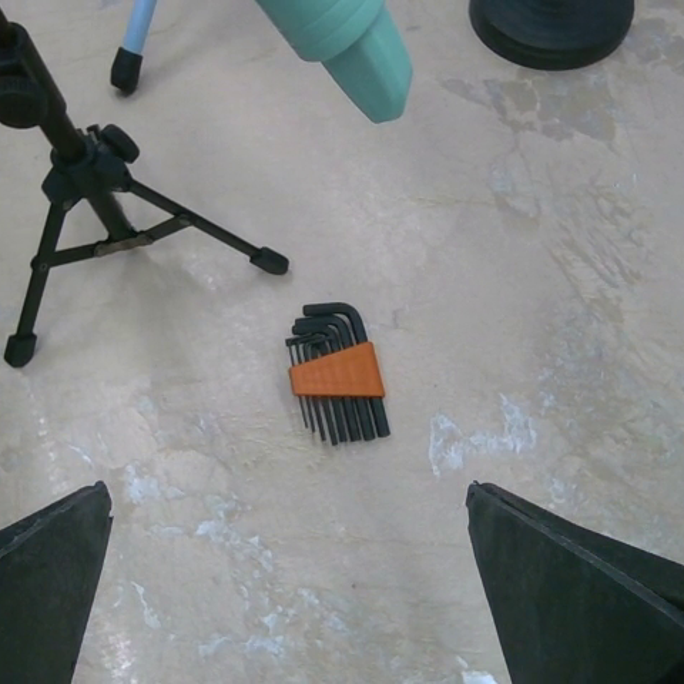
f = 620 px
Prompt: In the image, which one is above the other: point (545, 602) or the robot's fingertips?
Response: the robot's fingertips

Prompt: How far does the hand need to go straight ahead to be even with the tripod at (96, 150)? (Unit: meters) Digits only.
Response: 0.208

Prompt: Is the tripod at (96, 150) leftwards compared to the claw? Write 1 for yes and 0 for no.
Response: 1

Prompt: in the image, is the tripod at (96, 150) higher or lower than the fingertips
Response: higher

